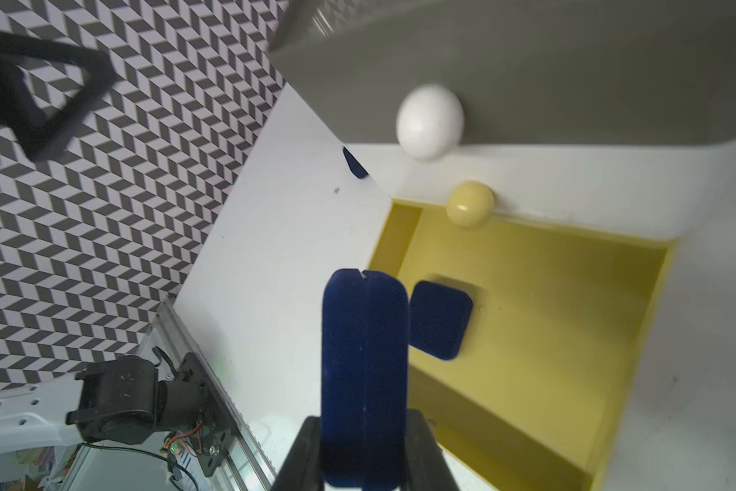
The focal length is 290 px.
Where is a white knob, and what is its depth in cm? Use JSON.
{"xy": [431, 111], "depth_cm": 11.8}
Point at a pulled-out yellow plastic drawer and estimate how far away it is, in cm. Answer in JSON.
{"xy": [522, 406], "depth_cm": 21.4}
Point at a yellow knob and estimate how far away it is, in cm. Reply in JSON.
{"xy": [471, 202], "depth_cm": 17.0}
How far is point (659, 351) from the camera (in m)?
0.186
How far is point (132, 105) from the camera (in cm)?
49.9
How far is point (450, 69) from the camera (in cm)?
11.4
